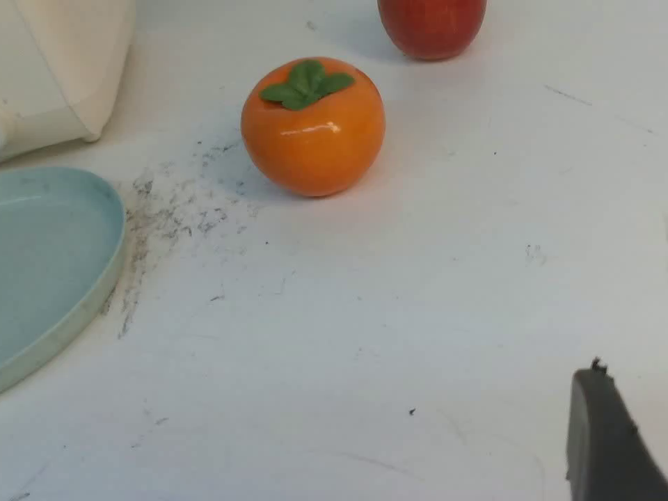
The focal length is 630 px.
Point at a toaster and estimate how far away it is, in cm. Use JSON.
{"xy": [42, 47], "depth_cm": 39.3}
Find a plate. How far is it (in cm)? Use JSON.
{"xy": [39, 214], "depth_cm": 40.0}
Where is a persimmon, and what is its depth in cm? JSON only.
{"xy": [314, 106], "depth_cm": 35.0}
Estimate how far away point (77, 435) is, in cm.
28.3
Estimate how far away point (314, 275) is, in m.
0.337
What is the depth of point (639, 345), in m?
0.276
